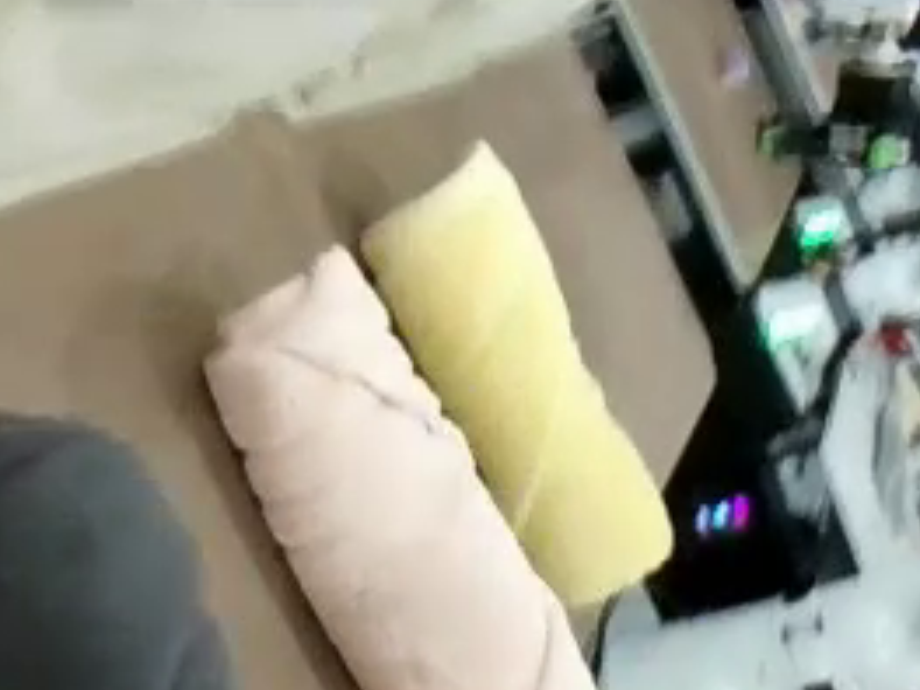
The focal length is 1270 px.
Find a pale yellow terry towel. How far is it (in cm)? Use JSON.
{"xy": [460, 260], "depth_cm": 55.8}
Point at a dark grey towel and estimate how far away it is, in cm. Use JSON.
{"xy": [40, 565], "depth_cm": 27.0}
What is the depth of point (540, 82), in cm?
92.1
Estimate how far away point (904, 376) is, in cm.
284.3
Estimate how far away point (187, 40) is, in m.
0.303
